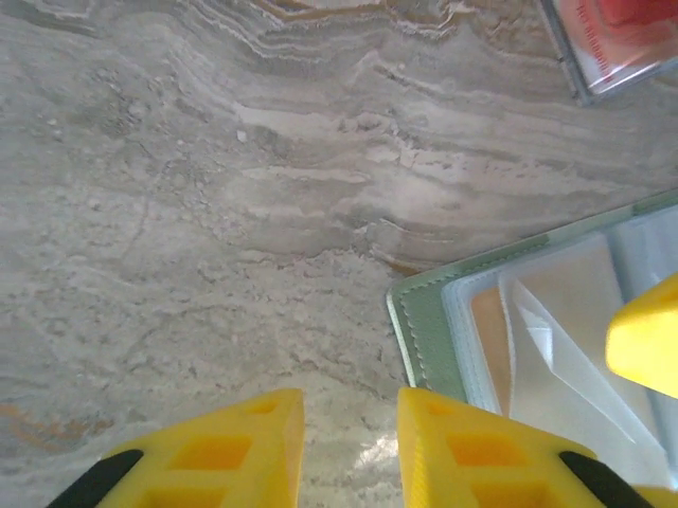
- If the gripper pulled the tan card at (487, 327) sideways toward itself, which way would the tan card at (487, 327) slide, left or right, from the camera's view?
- Left.
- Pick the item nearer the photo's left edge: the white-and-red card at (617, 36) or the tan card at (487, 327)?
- The tan card.
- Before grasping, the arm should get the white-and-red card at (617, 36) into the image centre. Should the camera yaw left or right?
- Right.
